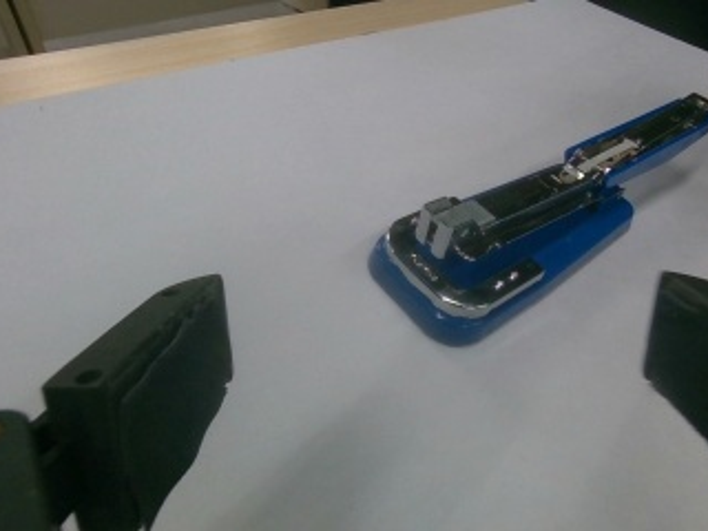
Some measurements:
The distance from the camera to pixel (569, 253) is 20.1 centimeters.
Out of pixel (368, 171) and pixel (131, 76), closest to the camera is pixel (368, 171).
Weighing pixel (341, 67) against pixel (180, 224) for camera distance, the nearer is pixel (180, 224).
